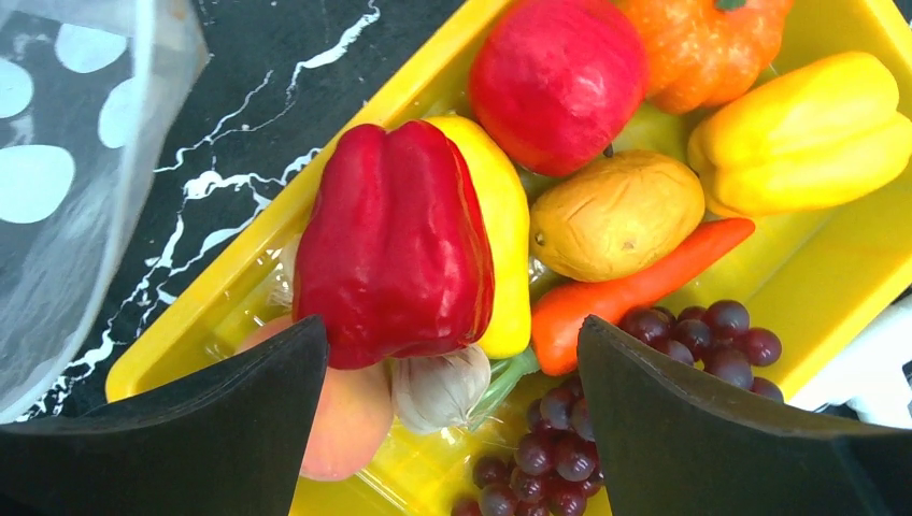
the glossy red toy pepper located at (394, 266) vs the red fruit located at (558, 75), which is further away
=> The more distant is the red fruit.
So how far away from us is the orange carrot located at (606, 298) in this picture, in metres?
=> It's roughly 0.242 m from the lens.
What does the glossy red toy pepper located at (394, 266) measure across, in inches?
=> Around 2.6 in across.
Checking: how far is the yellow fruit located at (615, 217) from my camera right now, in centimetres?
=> 20.9 cm, roughly.
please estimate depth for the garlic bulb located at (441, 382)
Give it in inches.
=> About 7.8 in.
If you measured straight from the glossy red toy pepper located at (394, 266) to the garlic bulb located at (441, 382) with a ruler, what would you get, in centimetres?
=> 7.1 cm
